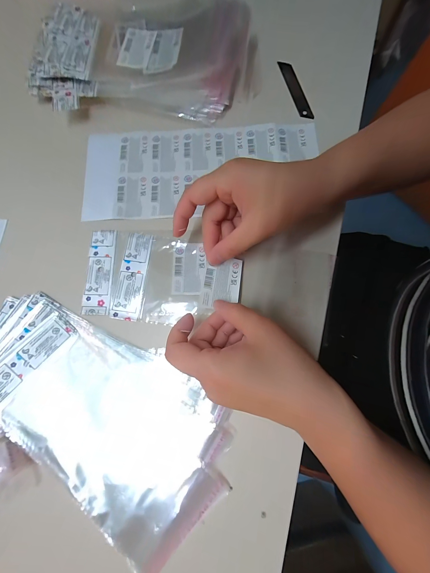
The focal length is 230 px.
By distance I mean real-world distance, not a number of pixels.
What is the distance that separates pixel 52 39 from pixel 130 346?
395mm

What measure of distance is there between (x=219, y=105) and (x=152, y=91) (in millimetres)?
88

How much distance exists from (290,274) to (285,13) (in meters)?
0.671

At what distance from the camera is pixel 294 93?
30.9 centimetres

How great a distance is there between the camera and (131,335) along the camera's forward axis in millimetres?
242

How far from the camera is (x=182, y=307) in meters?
0.249

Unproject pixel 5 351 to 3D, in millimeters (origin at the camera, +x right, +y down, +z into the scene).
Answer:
(-208, 64, 228)

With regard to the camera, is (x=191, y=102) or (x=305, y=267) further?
(x=191, y=102)

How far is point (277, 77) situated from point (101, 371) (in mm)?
426

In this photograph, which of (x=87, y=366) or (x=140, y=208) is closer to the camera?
(x=87, y=366)

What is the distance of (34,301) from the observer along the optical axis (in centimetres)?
24.8

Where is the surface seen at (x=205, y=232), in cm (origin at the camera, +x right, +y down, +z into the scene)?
(-0.9, -5.4, 22.8)

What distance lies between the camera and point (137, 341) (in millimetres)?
242

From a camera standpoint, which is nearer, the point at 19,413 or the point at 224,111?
the point at 19,413

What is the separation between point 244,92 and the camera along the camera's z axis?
0.977ft

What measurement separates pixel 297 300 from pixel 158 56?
34.8cm

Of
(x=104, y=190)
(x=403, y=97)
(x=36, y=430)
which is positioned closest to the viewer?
(x=36, y=430)

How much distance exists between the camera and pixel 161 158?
29.0 cm

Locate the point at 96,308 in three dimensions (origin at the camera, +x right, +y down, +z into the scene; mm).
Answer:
(-128, 24, 249)

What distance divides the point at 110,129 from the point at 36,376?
0.307 meters

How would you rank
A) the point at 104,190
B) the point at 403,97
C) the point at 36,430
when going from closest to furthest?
the point at 36,430
the point at 104,190
the point at 403,97

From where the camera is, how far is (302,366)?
0.165 m

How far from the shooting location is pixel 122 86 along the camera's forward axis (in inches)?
11.70
